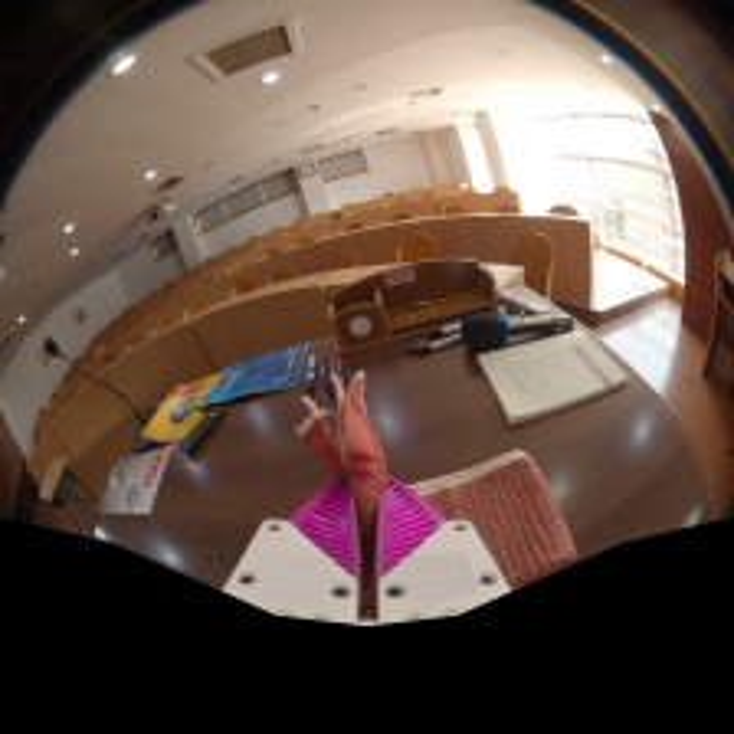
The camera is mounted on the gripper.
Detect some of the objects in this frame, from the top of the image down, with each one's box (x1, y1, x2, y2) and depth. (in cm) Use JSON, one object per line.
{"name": "wooden chair", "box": [511, 233, 554, 298], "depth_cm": 163.8}
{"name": "wooden chair", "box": [396, 233, 439, 262], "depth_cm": 235.1}
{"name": "wooden chair", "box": [331, 249, 357, 269], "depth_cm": 253.2}
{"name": "wooden desk organizer", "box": [328, 259, 498, 354], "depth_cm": 63.6}
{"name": "wooden chair", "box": [229, 279, 259, 298], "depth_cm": 313.0}
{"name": "black microphone", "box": [462, 311, 573, 354], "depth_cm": 52.7}
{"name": "white notebook", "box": [478, 331, 626, 426], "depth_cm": 42.0}
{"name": "blue book", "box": [206, 344, 308, 406], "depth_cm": 70.6}
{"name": "yellow book", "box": [141, 374, 220, 442], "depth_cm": 65.9}
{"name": "red checkered cloth", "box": [413, 452, 577, 590], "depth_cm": 25.6}

